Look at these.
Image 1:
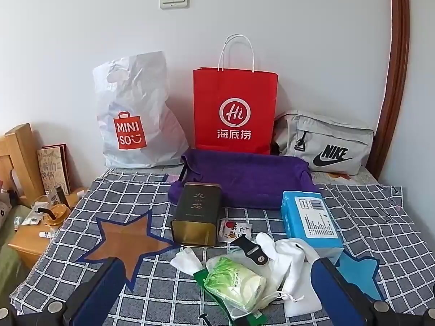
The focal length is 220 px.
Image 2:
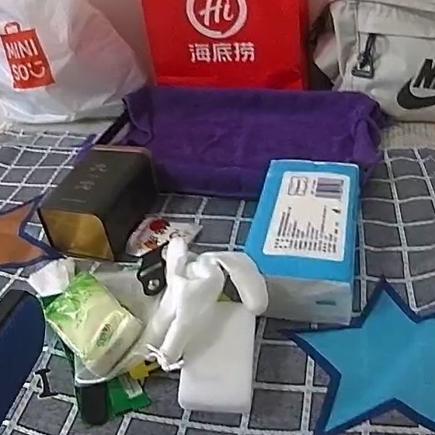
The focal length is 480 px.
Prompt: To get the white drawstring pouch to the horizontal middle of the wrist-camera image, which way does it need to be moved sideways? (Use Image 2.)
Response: Right

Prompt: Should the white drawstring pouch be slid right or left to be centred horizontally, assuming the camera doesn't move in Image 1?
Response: Left

